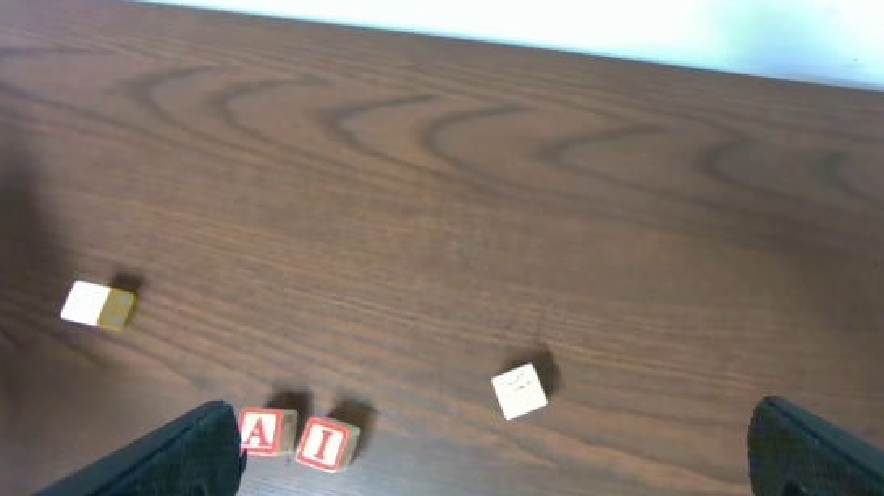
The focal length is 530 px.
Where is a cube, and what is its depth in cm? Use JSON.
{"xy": [324, 449], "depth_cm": 36.0}
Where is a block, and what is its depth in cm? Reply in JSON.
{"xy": [517, 386], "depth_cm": 36.4}
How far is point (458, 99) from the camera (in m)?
0.47
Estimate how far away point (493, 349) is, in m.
0.40
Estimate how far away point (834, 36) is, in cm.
43.0
